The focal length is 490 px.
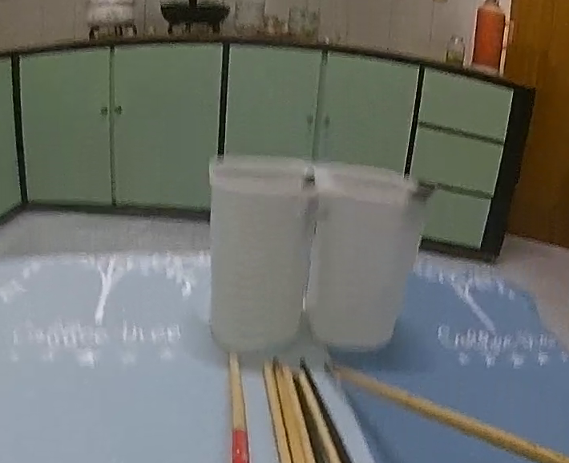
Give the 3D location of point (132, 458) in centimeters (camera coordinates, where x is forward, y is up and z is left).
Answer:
(23.8, -12.2, 8.3)

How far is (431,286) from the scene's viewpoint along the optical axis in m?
0.487

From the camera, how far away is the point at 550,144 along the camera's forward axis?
234.0cm

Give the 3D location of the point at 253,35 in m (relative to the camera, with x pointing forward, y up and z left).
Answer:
(1.905, 0.811, 0.108)

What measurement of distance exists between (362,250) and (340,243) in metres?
0.016

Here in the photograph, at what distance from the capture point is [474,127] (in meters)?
1.834

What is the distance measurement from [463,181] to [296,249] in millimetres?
1756

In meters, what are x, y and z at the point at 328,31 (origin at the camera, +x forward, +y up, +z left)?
(2.275, 0.993, -0.228)

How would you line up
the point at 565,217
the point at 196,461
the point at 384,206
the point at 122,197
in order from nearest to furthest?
the point at 196,461 < the point at 384,206 < the point at 122,197 < the point at 565,217

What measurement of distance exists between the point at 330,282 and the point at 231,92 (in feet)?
5.470

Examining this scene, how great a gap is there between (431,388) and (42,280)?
1.148 ft

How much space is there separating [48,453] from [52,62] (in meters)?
2.059

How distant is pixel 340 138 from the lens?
1918mm

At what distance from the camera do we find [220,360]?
33.3 centimetres

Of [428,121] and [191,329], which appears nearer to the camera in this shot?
[191,329]

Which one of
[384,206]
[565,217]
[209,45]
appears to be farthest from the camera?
[565,217]

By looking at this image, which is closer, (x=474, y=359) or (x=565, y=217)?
(x=474, y=359)

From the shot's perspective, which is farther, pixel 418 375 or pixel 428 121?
pixel 428 121

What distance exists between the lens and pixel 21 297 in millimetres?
387

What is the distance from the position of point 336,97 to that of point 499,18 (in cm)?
80.6

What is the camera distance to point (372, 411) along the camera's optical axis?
300mm

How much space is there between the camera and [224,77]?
1.873 meters

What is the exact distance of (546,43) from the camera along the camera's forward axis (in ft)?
7.068
